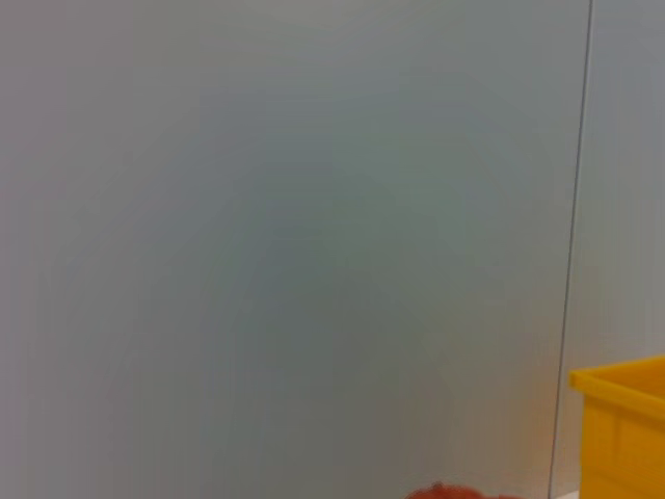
[INFO] farthest of pixel (153,57) and pixel (653,479): pixel (653,479)
[INFO] more distant of the trash can located at (623,426) / pixel (649,132): pixel (649,132)
[INFO] pixel (653,479)–the trash can located at (623,426) distance (cm): 3.3
[INFO] pixel (317,262) z-depth (cm): 35.2
[INFO] closest to lens, pixel (358,441) or pixel (121,273): pixel (121,273)
